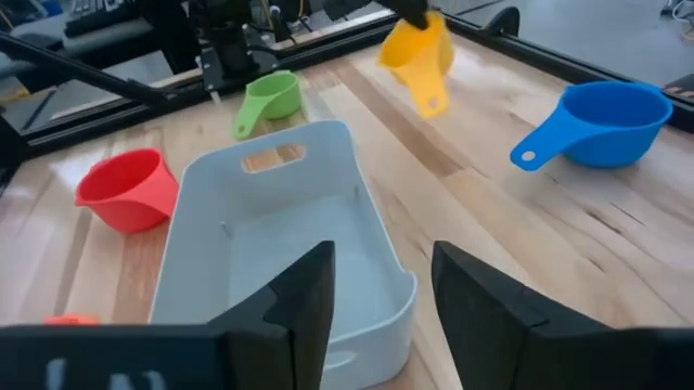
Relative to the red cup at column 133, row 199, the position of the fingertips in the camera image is lower.
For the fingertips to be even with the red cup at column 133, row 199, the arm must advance 8.3 inches.
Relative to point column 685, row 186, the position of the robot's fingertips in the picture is lower.
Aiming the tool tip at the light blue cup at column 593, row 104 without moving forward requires 8.6 inches to the right and 0.9 inches up.
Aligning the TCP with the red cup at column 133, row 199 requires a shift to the left.
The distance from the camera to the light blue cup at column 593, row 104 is 13.2 inches.
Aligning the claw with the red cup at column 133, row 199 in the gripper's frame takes 8.6 inches to the left and 2.4 inches down.
